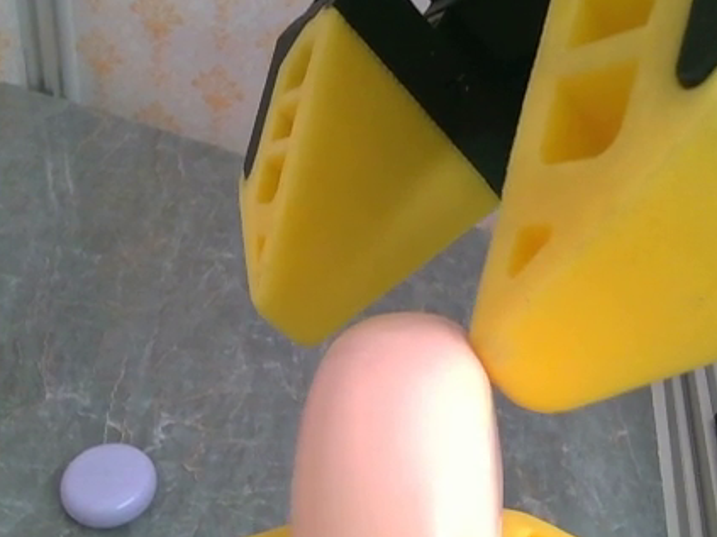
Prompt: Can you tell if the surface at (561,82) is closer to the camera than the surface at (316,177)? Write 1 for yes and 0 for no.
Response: 1

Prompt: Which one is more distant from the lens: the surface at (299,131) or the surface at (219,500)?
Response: surface at (219,500)

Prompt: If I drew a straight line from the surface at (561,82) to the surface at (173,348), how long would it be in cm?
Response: 43.4

